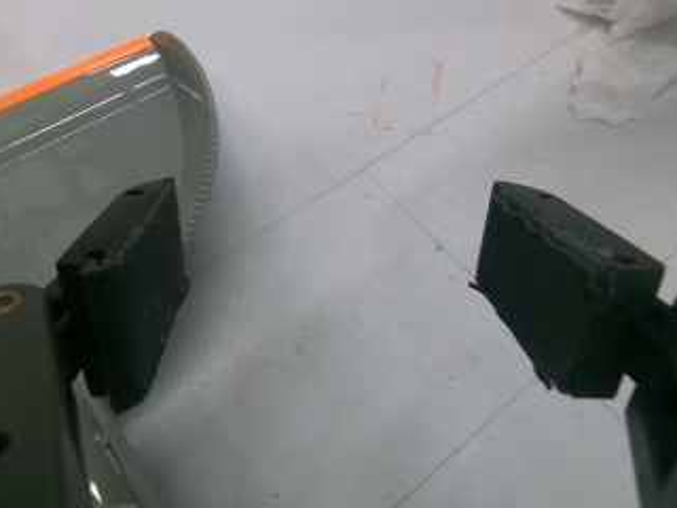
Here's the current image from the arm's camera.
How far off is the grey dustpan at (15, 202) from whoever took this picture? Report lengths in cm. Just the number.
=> 16.5
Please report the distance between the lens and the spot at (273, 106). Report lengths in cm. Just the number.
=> 19.3
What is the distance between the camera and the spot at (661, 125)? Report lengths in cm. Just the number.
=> 19.1
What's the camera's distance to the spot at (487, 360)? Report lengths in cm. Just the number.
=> 14.4
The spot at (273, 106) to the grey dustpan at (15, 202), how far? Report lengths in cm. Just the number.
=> 10.8
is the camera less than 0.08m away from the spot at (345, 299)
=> No
